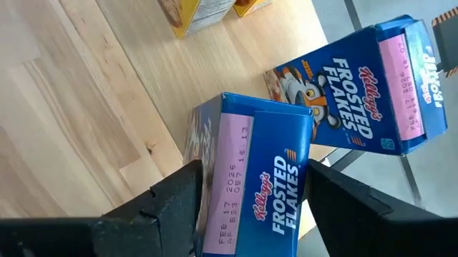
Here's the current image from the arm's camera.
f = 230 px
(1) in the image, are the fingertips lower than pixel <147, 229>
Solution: No.
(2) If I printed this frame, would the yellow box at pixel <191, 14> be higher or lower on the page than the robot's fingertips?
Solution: Higher.
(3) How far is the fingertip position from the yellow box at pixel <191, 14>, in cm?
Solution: Approx. 11.3 centimeters.
